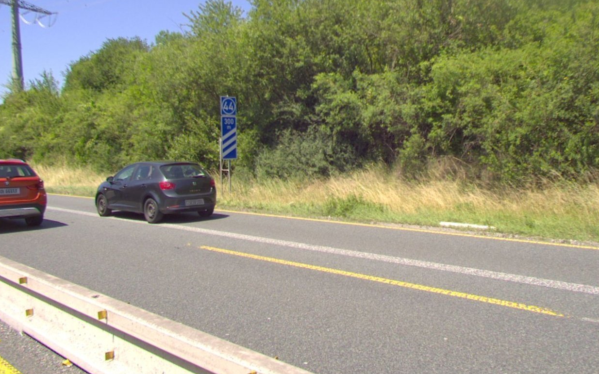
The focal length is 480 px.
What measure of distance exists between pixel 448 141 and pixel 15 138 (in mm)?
37663

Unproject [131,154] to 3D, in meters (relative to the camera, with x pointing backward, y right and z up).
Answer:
(-25.14, -8.58, 1.61)

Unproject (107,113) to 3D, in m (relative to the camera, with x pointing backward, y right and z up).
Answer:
(-29.53, -11.53, 4.35)

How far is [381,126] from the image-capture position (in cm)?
1636

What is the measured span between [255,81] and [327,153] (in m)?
3.86

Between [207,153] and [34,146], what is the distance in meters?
22.6

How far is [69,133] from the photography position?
105 ft

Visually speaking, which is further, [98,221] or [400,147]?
[400,147]

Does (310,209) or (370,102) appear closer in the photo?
(310,209)

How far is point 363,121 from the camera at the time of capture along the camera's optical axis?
52.7 ft

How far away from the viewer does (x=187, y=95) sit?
2172 cm

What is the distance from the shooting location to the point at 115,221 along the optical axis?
12.7 meters

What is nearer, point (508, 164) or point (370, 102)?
point (508, 164)

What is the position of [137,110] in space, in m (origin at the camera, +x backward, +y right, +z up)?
(-25.52, -8.42, 3.92)

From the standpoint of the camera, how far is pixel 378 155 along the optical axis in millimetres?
16073

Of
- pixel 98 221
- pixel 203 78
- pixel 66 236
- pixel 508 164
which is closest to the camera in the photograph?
pixel 66 236

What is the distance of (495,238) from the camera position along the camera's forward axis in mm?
8501

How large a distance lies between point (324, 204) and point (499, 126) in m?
4.85

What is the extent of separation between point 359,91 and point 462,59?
3.67 m

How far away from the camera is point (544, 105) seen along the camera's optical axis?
11329mm

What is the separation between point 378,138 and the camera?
16152mm

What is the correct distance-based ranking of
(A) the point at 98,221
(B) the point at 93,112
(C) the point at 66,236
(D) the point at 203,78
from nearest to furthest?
1. (C) the point at 66,236
2. (A) the point at 98,221
3. (D) the point at 203,78
4. (B) the point at 93,112

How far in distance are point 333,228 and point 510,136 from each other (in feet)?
17.1
